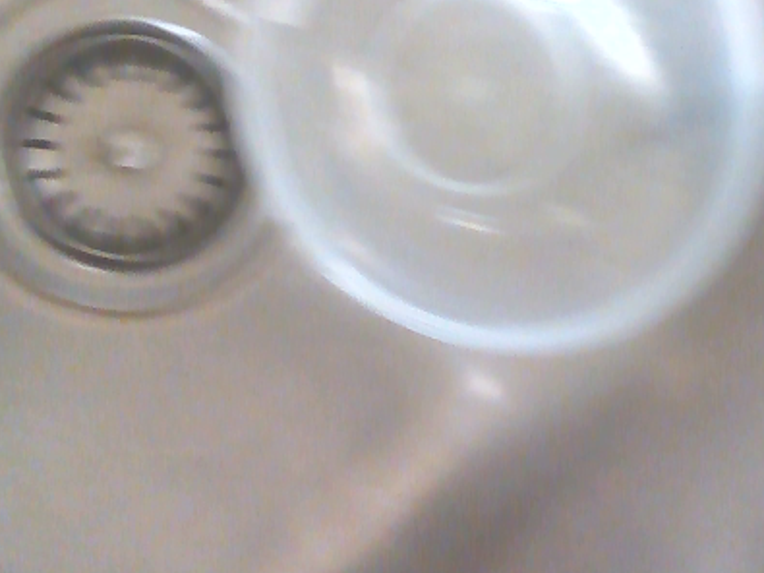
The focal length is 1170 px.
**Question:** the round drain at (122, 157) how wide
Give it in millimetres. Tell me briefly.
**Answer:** 75 millimeters, roughly.

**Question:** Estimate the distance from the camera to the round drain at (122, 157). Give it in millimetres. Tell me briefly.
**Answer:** Close to 421 millimeters.

